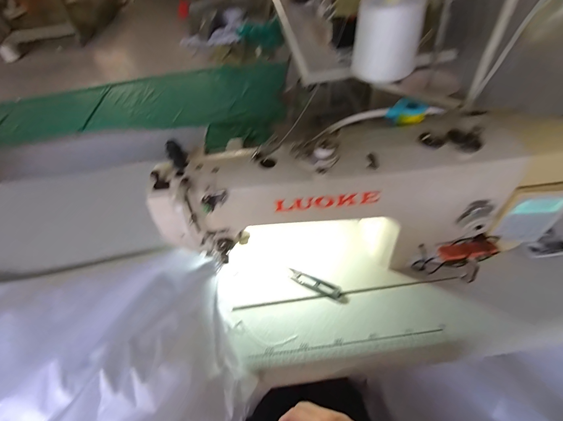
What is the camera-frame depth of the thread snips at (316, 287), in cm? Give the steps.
Edges: (289, 274), (344, 297)
Actual size across the view ≈ 9.8 cm
Size in pixels = √((344 - 289)² + (297 - 274)²) = 60 px
Focal length ≈ 290 px
Distance from the camera = focal length · actual size / size in pixels = 290 · 9.8 / 60 = 47.4 cm
